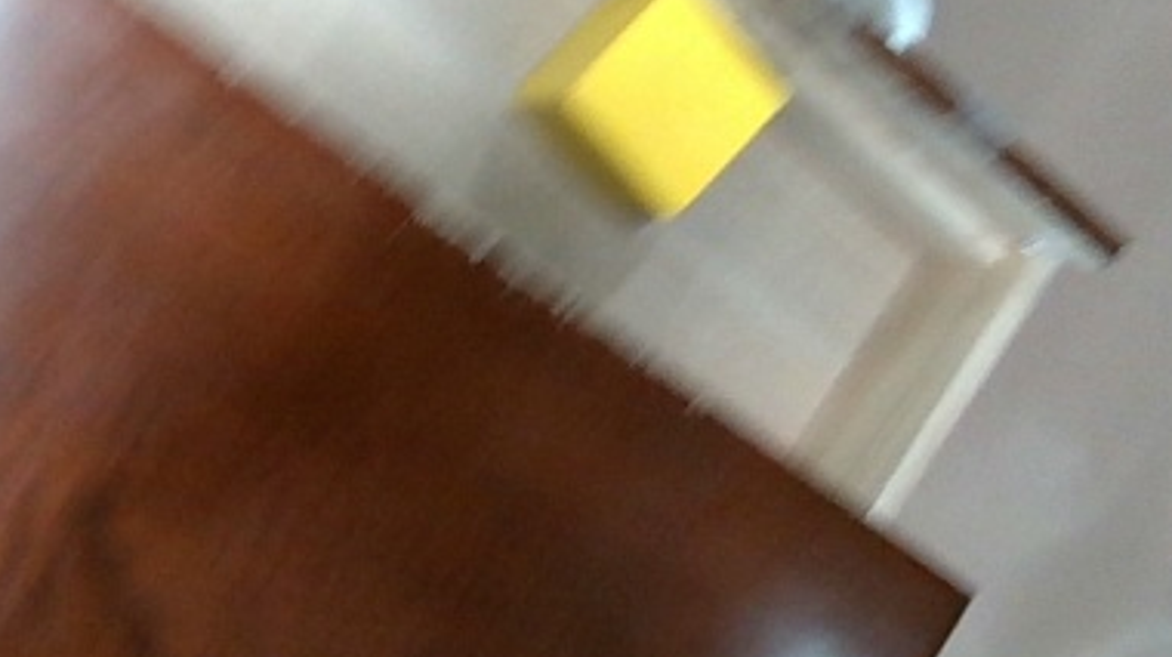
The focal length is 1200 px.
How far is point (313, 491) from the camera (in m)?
0.281
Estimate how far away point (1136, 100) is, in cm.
58.5
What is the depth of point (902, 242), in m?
0.437
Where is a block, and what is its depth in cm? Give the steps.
Location: (658, 97)
Opposite edges: (586, 18), (729, 162)
Span in pixels = sqrt((729 - 586)**2 + (162 - 18)**2) = 203 px
Actual span ~ 6.4 cm
Distance from the camera = focal length * actual span / span in pixels = 1200 * 6.4 / 203 = 37.8 cm
